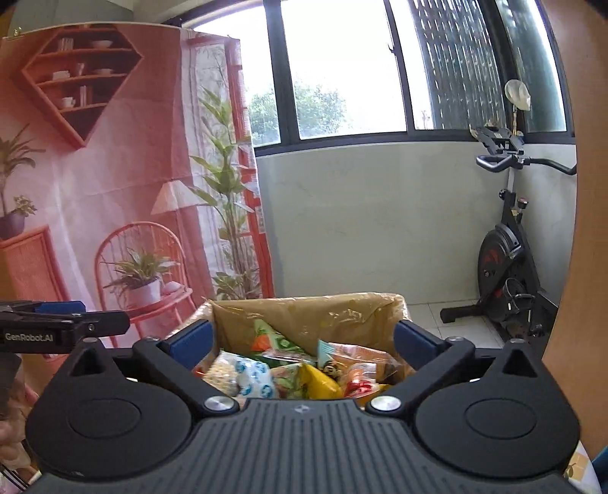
Operator: From this vantage point, how far off is the surface at x=139, y=144?
Robot: 91 centimeters or so.
Operator: depth of the surface at x=410, y=49
Robot: That's 136 centimeters.
Operator: Checking: how far is the surface at x=139, y=144 from the surface at x=207, y=292?
Robot: Approximately 72 centimeters.
Operator: Estimate, in the real 3D scene, the distance from the surface at x=269, y=83 to the surface at x=410, y=288.
Robot: Straight line: 158 centimeters.
Operator: What is the depth value of the surface at x=207, y=292?
Robot: About 125 centimeters.
Operator: The surface at x=410, y=49 to the surface at x=211, y=230, how far?
Robot: Roughly 162 centimeters.
Operator: Check whether the surface at x=410, y=288 lies at a greater depth than the surface at x=86, y=254. True or false?
Robot: true
Operator: What's the distance to the surface at x=269, y=83 from the camera position?
Robot: The camera is 158 centimeters from the surface at x=269, y=83.
